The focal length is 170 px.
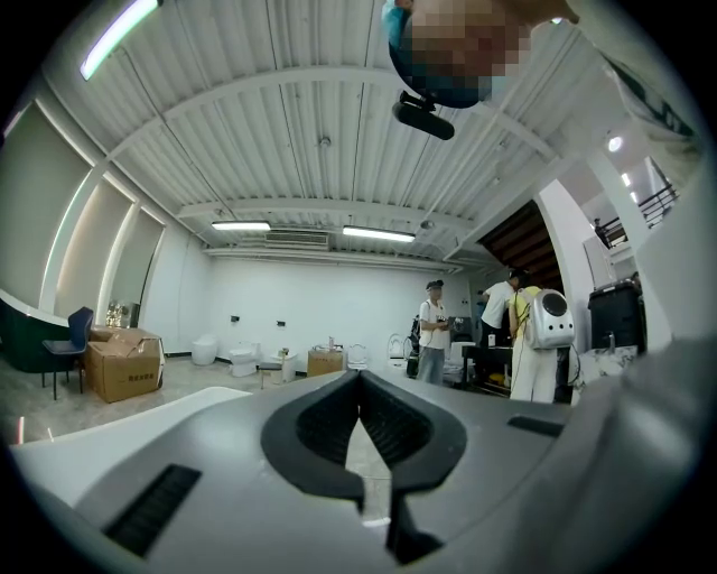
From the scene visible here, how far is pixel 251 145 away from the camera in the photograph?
4.764ft

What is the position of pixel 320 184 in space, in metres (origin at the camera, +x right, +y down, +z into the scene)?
(-0.499, -1.439, 2.131)

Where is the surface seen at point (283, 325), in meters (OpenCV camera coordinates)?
(-1.617, 0.860, 3.551)

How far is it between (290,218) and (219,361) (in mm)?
3662

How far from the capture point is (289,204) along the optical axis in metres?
2.359

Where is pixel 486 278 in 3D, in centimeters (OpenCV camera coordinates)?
(263.8, -17.3, 294.3)

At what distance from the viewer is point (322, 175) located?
1998 mm

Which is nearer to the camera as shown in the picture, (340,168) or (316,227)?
(340,168)

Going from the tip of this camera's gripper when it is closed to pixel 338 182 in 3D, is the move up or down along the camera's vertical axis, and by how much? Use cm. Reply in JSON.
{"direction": "up", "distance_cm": 149.6}

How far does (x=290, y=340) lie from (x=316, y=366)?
1.186 meters

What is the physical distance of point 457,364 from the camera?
2368 millimetres

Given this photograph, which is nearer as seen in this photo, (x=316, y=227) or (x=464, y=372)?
(x=464, y=372)

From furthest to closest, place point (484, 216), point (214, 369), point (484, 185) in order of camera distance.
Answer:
point (214, 369)
point (484, 216)
point (484, 185)

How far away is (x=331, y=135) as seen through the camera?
1.437m

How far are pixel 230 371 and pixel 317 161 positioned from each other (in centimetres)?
399.7

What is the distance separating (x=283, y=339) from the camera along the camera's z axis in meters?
3.485

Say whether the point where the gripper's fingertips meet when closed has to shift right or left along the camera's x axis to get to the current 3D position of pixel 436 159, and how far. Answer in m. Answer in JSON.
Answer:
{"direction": "right", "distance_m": 0.938}

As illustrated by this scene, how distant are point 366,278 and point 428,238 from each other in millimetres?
1629

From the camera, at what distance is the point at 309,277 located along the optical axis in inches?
150.78

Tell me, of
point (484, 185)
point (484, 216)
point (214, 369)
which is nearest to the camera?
point (484, 185)

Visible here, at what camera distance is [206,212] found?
228.2 cm

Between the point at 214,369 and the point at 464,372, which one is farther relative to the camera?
the point at 214,369

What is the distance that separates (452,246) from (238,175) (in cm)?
413.1

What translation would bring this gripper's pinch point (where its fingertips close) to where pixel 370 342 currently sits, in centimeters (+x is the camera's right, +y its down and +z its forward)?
(29.0, 116.6, 349.8)

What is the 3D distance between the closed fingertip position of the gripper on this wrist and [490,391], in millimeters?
2452

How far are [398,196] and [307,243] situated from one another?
1.938m

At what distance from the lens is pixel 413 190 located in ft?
7.068
